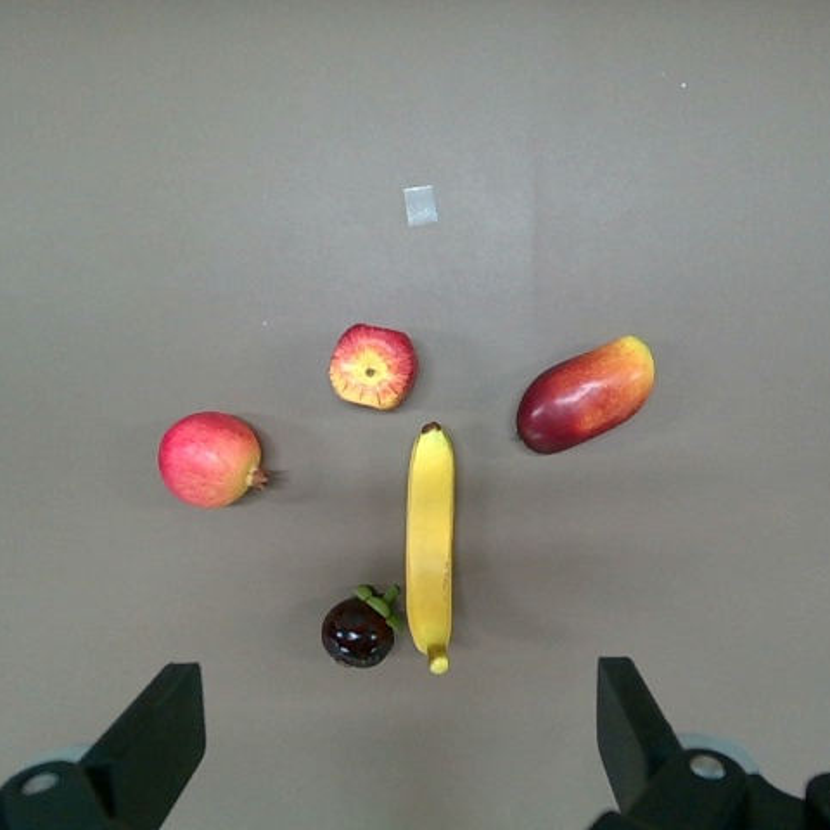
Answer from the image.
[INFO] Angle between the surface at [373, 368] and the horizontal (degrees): 4 deg
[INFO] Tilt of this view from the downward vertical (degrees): 9 deg
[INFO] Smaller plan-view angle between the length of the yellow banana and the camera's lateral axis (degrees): 89 deg
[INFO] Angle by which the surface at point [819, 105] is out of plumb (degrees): 90 deg
